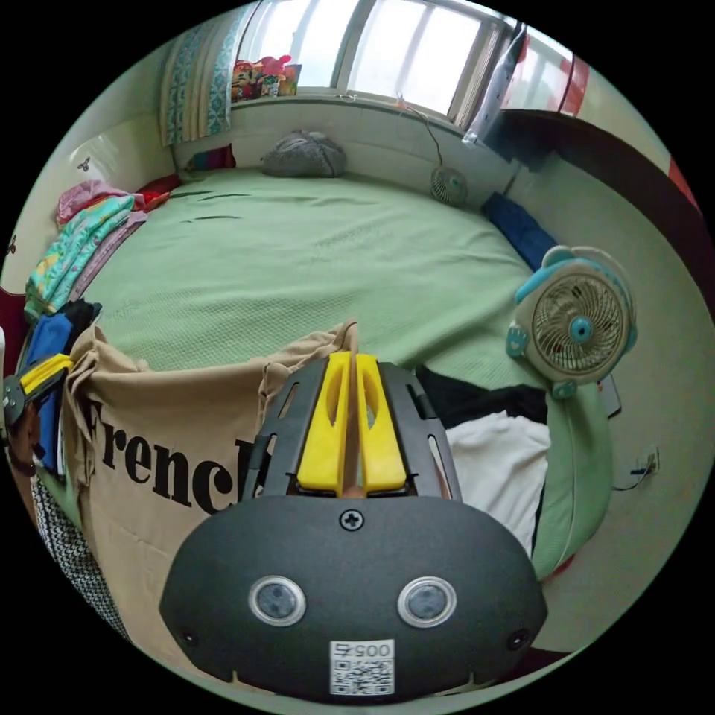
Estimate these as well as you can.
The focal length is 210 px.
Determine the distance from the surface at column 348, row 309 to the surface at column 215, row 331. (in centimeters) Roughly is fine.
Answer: 23 centimetres
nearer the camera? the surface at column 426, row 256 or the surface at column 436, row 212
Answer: the surface at column 426, row 256
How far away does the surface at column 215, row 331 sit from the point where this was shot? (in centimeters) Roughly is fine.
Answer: 30 centimetres
